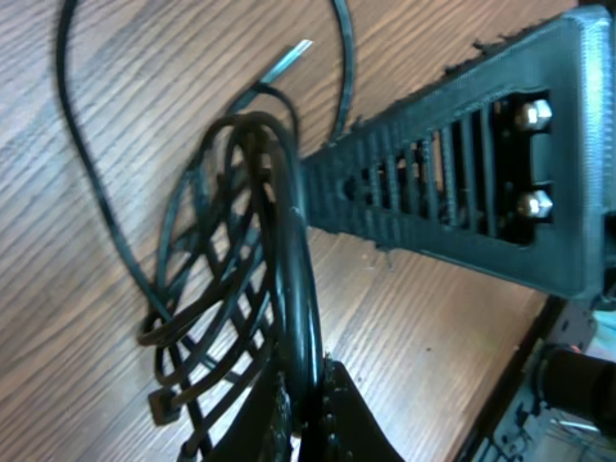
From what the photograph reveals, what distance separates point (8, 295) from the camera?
251 mm

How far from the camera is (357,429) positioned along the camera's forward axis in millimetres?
63

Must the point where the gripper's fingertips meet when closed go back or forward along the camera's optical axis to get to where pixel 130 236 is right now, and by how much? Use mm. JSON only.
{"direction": "forward", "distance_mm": 188}

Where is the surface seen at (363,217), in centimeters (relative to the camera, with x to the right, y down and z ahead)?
(1.5, -0.4, 11.5)

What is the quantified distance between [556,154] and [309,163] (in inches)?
2.41

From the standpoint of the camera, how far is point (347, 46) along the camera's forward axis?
364mm

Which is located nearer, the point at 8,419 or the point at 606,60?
the point at 606,60

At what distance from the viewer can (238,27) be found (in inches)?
12.57

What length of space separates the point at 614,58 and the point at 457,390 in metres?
0.400

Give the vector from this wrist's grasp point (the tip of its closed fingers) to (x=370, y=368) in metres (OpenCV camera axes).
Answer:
(0.055, 0.089, 0.277)

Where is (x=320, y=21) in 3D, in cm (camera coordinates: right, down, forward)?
(1.0, -17.8, 35.2)

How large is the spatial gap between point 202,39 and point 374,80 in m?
0.155

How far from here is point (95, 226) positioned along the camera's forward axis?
273 mm

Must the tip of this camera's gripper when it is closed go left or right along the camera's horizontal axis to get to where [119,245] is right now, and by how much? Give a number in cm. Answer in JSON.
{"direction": "left", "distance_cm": 12.6}

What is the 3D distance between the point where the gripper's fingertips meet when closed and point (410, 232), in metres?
0.046

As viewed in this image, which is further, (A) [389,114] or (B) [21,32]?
(B) [21,32]

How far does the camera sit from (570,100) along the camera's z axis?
8.8 cm

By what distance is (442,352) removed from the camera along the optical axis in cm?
41.1

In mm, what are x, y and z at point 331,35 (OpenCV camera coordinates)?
(20, -168, 357)

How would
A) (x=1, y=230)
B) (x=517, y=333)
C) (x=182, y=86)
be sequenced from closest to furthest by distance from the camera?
(x=1, y=230), (x=182, y=86), (x=517, y=333)

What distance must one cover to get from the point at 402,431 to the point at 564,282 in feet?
1.117

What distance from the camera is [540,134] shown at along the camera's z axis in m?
0.094

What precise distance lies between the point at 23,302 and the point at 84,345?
4.5 cm

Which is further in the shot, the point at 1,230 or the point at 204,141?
the point at 204,141

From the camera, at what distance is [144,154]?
11.33 inches

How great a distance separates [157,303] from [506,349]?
373 millimetres

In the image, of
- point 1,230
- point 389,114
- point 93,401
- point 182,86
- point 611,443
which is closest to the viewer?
point 389,114
